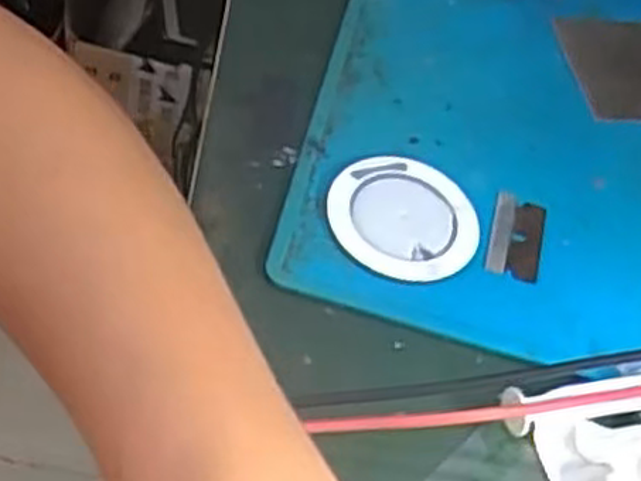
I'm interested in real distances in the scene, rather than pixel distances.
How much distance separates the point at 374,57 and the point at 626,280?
13.8 cm

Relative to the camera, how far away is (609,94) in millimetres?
428

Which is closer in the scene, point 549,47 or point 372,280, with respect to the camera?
point 372,280

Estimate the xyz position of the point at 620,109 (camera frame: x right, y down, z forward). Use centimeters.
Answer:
(13.0, -5.7, 42.5)

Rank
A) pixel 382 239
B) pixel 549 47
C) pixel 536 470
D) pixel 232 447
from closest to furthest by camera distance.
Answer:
1. pixel 232 447
2. pixel 536 470
3. pixel 382 239
4. pixel 549 47

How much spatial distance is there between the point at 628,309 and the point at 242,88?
6.78 inches

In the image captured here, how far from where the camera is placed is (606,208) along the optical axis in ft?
1.28

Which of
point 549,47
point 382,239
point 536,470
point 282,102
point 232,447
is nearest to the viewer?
point 232,447

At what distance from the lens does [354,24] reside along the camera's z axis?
0.42 m

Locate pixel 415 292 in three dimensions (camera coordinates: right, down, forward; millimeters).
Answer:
(33, 18, 344)

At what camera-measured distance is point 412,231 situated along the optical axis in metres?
0.35

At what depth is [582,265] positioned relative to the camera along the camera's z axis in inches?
14.58

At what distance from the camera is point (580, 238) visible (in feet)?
1.24

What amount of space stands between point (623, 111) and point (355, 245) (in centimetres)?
15.3

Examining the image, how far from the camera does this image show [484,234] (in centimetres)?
36.2

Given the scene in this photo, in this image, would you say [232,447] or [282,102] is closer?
[232,447]

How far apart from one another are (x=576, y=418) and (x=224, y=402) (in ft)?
0.48

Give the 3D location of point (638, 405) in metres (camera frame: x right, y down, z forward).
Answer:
(0.104, 0.054, 0.326)

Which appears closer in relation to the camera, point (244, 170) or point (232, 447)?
point (232, 447)

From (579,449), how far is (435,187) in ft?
0.35

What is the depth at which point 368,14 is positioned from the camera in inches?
16.90

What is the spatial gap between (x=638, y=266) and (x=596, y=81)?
0.315ft

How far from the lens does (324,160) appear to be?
372 millimetres
